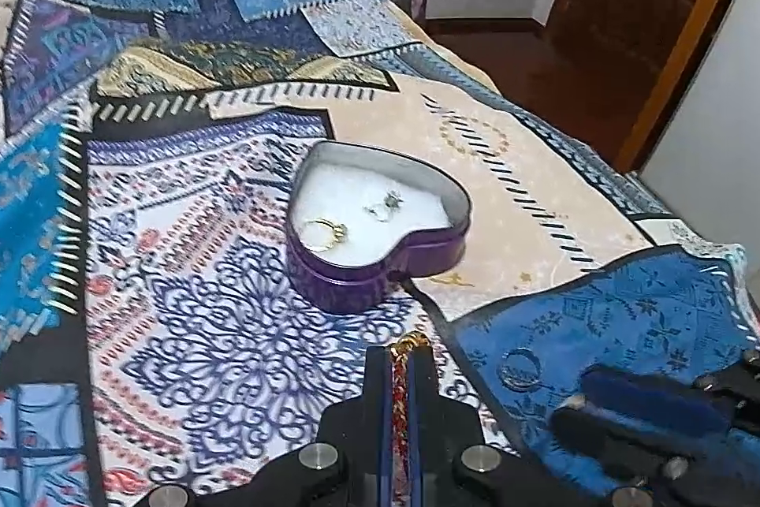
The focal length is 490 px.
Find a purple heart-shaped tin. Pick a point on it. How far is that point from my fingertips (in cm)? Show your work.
Where the fingertips would meet: pixel (401, 366), depth: about 13.1 cm
Purple heart-shaped tin: pixel (378, 233), depth: about 26.0 cm
Ahead = object depth - fingertip depth = 26.0 - 13.1 = 12.9 cm
Right of the fingertips: about -1.3 cm
Down from the fingertips: about -3.8 cm
Total distance = sqrt(ahead^2 + right^2 + down^2) = sqrt(12.9^2 + (-1.3)^2 + (-3.8)^2) = 13.5 cm
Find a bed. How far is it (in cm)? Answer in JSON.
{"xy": [8, 221], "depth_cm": 20.3}
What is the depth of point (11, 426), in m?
0.13
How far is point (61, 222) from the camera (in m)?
0.23
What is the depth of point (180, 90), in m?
0.30
